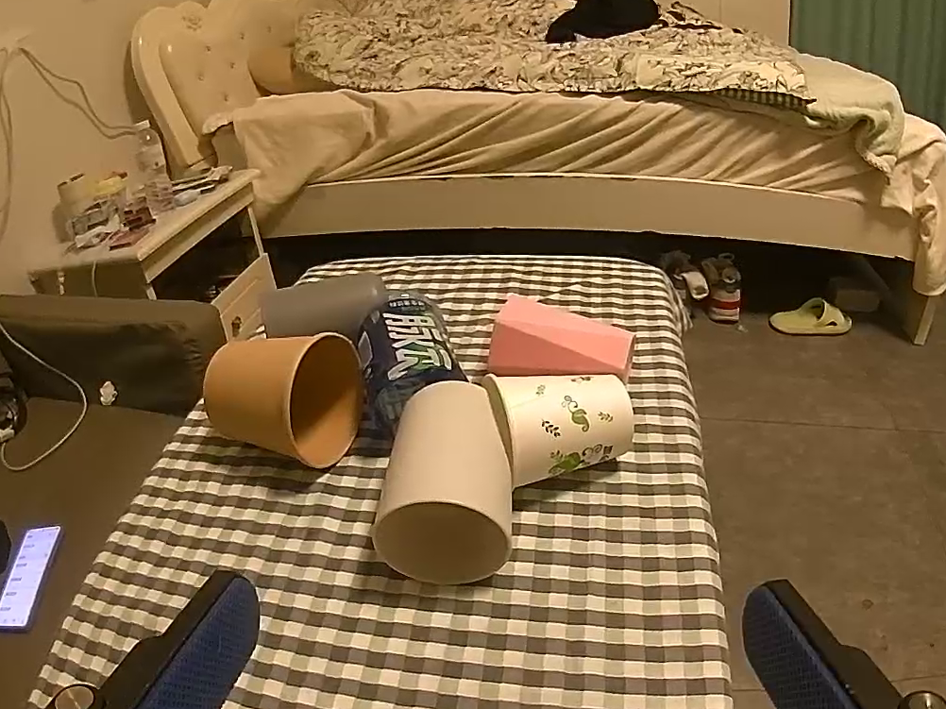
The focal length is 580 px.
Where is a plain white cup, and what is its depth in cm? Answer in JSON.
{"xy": [444, 507], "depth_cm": 27.0}
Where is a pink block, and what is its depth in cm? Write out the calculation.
Location: (538, 336)
Opposite edges: (493, 332), (632, 355)
Size in the image = sqrt((632 - 493)**2 + (355 - 332)**2) = 141 px
True size ~ 9.7 cm
Depth = focal length * true size / size in the image = 580 * 9.7 / 141 = 39.9 cm
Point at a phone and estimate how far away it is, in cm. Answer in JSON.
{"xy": [24, 579], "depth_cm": 51.8}
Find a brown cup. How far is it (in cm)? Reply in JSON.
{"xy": [286, 396], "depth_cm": 32.8}
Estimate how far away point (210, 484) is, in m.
0.372
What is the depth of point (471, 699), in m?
0.255
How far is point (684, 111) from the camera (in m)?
1.119
